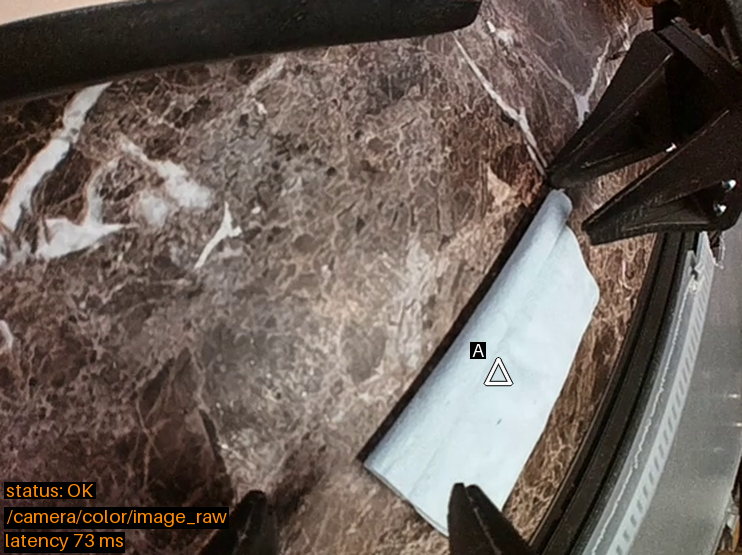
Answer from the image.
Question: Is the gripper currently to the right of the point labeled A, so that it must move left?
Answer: No.

